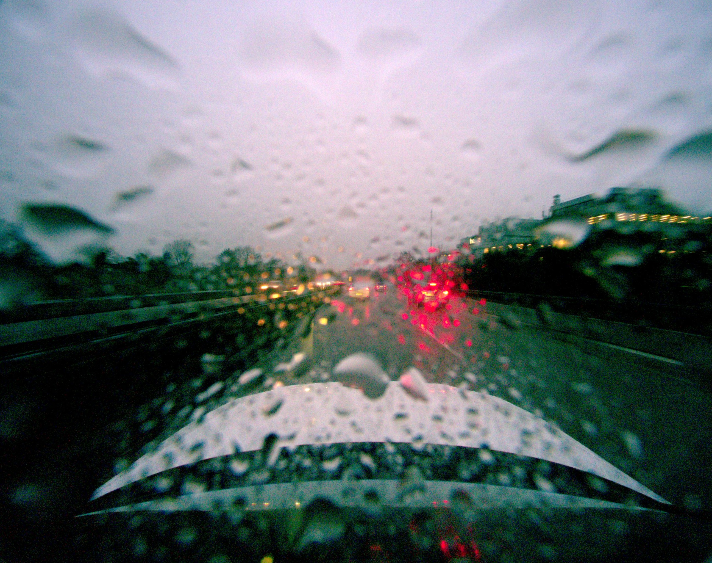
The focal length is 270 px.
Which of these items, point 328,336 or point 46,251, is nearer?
point 328,336

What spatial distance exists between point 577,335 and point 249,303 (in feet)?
33.0

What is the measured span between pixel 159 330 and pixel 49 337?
1166 millimetres

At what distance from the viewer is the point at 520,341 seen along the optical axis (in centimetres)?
664

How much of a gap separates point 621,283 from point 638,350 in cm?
1049

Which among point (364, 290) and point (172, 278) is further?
point (172, 278)

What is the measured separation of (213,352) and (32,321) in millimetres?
2861

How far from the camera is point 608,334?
285 inches

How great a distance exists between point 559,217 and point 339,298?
6534 cm

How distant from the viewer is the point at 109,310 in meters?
3.66

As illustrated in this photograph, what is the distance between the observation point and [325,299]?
21834mm

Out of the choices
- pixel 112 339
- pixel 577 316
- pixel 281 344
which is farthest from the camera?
pixel 577 316

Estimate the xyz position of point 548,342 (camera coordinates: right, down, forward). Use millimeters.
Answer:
(4384, 1451, 6228)

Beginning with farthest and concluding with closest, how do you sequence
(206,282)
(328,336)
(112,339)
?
1. (206,282)
2. (328,336)
3. (112,339)

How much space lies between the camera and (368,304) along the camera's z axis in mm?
20500

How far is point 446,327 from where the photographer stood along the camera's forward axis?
548 inches

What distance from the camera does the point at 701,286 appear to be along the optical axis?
11.7 meters

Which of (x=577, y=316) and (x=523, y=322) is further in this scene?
(x=577, y=316)

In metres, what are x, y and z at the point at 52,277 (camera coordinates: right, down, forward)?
(-31.65, -0.22, 27.36)

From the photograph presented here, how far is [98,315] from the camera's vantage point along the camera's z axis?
3.52 metres

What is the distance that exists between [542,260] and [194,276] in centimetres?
5109

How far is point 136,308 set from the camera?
4224mm

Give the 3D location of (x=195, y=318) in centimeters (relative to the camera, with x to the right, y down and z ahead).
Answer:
(-369, 84, 594)
